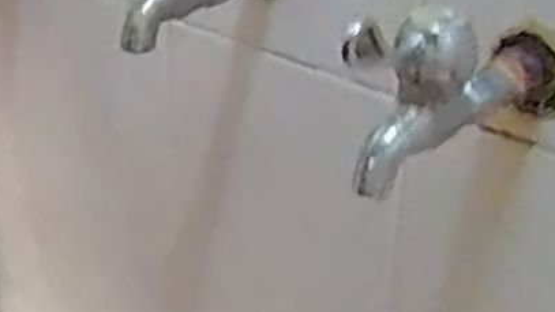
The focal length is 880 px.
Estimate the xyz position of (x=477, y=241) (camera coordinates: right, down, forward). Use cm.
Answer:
(11.2, 4.8, 54.0)

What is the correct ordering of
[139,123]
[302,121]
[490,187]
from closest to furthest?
1. [490,187]
2. [302,121]
3. [139,123]

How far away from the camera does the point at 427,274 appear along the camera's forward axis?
579mm

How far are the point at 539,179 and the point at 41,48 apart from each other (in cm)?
43.9

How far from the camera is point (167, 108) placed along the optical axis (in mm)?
683

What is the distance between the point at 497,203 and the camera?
522mm

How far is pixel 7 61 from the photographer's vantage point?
80.4cm

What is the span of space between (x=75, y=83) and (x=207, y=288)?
0.205m

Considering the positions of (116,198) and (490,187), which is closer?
(490,187)

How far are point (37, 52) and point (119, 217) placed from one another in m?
0.165

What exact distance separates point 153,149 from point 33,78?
15.7 centimetres

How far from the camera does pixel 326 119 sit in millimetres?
575

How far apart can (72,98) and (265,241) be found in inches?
8.61

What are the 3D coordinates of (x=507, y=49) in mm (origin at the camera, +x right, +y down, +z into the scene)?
(110, -53, 452)

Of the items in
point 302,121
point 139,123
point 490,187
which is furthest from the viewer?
point 139,123

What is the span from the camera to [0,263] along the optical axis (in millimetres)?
954

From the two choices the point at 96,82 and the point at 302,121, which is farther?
the point at 96,82

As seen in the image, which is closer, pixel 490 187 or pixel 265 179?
pixel 490 187

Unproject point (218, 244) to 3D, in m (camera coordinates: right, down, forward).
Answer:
(-0.046, 0.069, 0.698)

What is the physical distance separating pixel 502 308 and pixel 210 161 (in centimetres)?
22.9

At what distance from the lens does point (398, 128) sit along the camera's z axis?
39.8 cm

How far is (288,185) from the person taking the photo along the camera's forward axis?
0.629m

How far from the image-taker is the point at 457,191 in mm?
532
